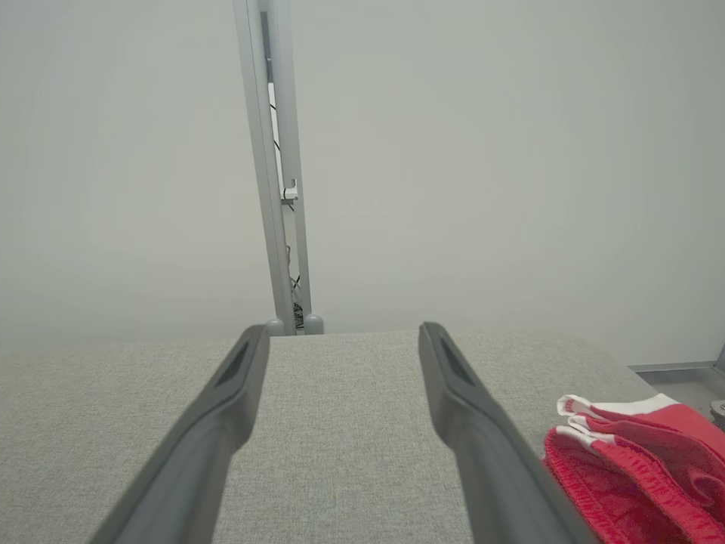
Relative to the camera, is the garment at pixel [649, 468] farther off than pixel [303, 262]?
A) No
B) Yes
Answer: A)
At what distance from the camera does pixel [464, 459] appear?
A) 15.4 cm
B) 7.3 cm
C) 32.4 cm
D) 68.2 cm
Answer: B)
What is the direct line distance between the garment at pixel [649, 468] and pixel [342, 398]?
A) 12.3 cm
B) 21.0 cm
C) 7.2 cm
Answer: B)
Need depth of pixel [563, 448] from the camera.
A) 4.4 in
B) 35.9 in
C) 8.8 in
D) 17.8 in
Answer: C)
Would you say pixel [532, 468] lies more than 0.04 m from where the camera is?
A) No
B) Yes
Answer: B)
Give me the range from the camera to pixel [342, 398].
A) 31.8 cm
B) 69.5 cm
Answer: A)
